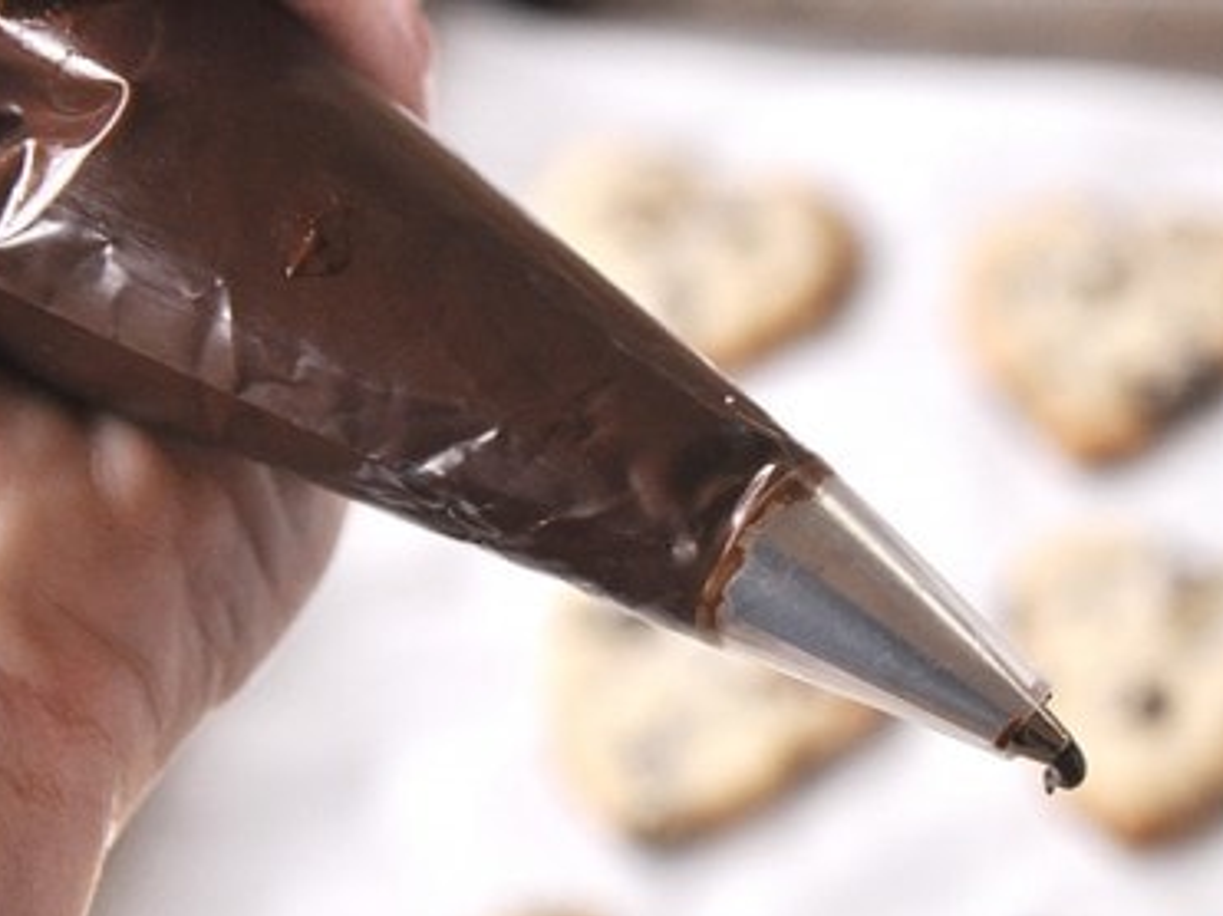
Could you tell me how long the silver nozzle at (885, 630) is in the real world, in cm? 3.3 cm
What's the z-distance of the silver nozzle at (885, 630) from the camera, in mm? 301 mm
